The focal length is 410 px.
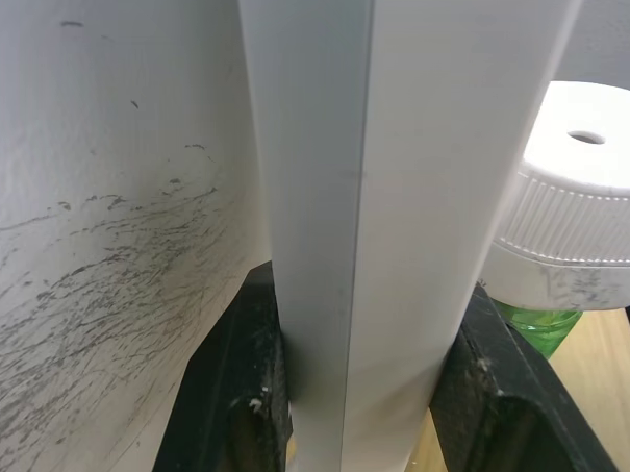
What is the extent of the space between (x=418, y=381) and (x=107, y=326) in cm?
6.4

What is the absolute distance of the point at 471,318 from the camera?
0.221 feet

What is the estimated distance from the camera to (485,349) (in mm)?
62

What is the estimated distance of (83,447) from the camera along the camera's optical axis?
9.3 centimetres

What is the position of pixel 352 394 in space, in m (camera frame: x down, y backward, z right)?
(0.026, -0.069, 0.006)

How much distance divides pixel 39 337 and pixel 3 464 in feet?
0.08

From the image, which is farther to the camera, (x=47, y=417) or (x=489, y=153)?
(x=47, y=417)

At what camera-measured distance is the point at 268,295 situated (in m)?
0.07

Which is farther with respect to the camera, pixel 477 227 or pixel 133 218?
pixel 133 218

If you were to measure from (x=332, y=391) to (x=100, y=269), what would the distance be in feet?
0.16

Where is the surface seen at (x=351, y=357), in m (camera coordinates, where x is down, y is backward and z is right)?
(0.019, -0.063, 0.006)

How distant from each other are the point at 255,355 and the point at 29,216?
4.2 cm

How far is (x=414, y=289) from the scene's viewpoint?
0.06 m

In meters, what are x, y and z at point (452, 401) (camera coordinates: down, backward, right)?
(0.028, -0.069, 0.023)

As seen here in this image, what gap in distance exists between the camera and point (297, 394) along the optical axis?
0.252 feet

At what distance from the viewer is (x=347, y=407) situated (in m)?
0.07

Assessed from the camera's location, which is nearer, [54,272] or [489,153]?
[489,153]

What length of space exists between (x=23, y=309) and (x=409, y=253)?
0.06 m

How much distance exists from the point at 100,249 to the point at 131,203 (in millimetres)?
10

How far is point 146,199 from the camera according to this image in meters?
0.08

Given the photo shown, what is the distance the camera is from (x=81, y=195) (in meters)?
0.07
